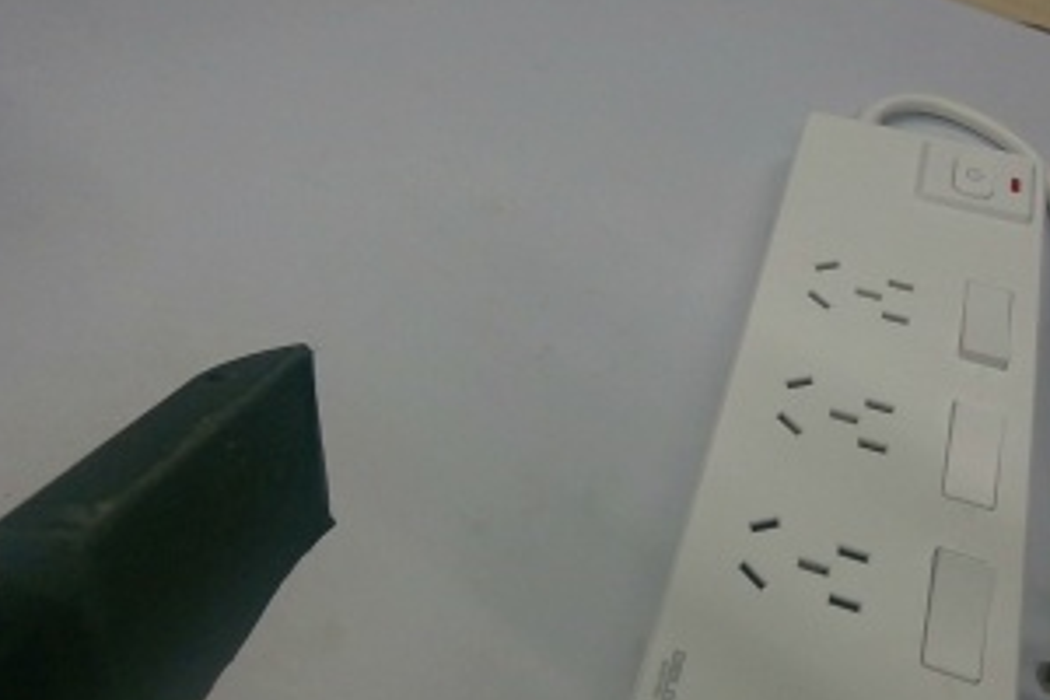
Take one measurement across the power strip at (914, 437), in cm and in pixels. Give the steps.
Physical span ≈ 8.7 cm
Edges: (717, 426), (1031, 444)
Apparent span = √((1031 − 717)² + (444 − 426)²) = 315 px
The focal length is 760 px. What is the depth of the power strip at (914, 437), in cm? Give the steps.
Depth = focal length × physical span ÷ apparent span = 760 × 8.7 ÷ 315 = 21.0 cm
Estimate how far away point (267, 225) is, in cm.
29.0
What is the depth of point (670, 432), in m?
0.242
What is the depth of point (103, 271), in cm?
28.0
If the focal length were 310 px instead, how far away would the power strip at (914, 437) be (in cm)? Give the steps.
Depth = focal length × physical span ÷ apparent span = 310 × 8.7 ÷ 315 = 8.6 cm
